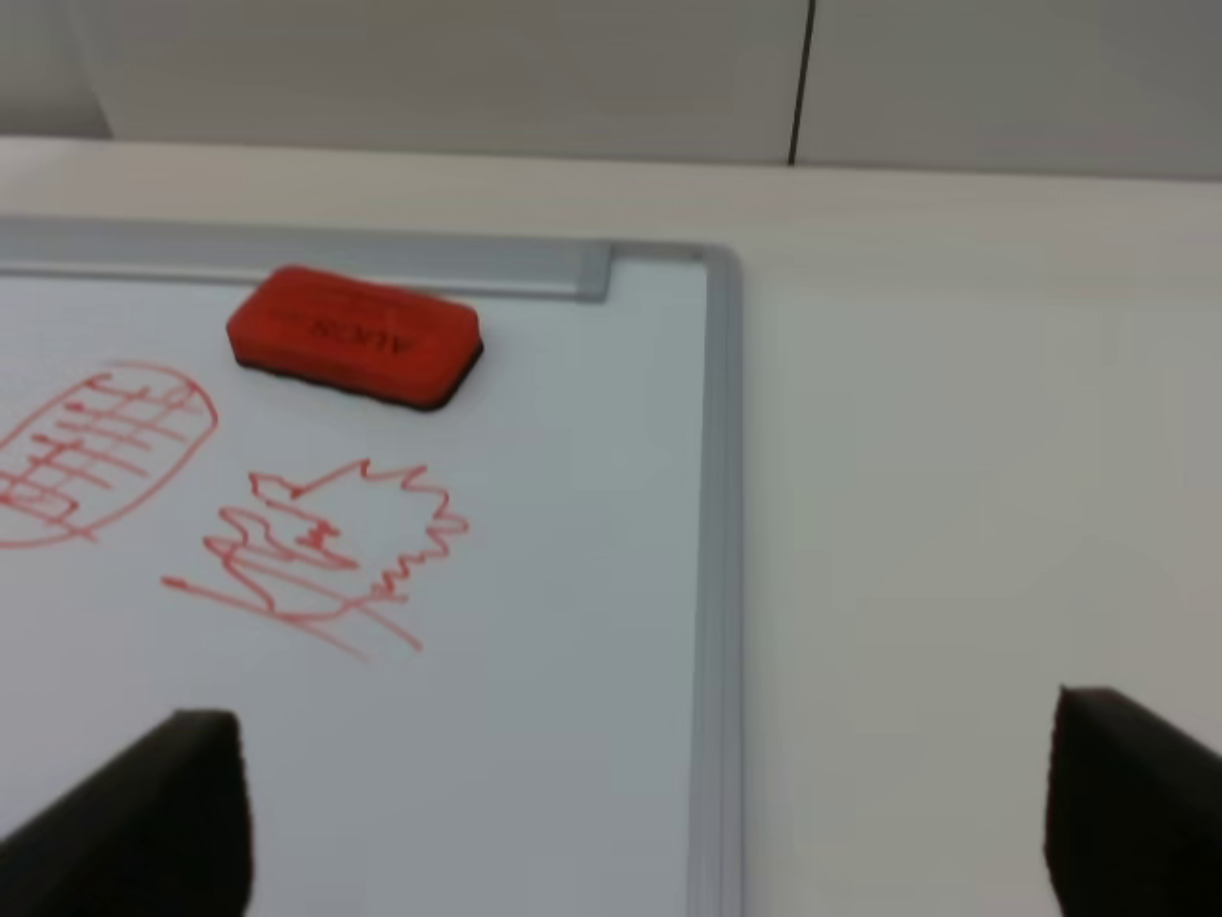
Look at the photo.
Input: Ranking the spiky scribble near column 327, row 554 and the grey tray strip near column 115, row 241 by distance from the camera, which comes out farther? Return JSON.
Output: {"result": "grey tray strip"}
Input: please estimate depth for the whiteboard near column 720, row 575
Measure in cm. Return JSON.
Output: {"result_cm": 44.2}
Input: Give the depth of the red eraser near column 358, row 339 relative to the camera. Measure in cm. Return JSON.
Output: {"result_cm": 50.9}
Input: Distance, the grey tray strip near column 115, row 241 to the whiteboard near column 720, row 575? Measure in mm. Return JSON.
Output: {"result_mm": 365}
